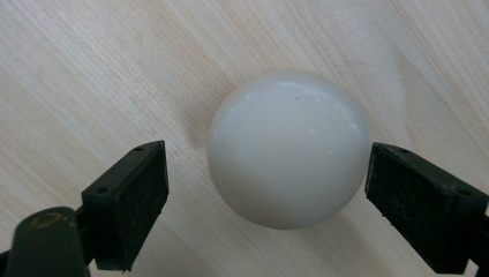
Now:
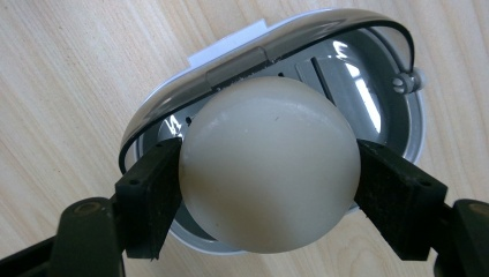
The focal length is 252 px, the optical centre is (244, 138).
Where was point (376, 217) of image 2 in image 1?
on the gripper
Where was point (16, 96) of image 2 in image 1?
out of view
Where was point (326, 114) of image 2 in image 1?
moved
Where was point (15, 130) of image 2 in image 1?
out of view
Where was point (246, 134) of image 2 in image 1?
moved
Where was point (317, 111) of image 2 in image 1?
moved
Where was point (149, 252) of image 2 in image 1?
on the gripper
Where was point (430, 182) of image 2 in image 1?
on the gripper
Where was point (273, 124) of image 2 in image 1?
moved
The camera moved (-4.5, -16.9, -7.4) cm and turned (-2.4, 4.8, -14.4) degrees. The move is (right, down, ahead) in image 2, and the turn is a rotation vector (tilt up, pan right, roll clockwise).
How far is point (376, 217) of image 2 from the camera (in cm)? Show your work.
Match in image 1: it moves with the camera, so can't triangulate
Depth: about 8.2 cm
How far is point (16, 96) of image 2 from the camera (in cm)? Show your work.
Match in image 1: out of view, so can't triangulate
Depth: about 15.4 cm
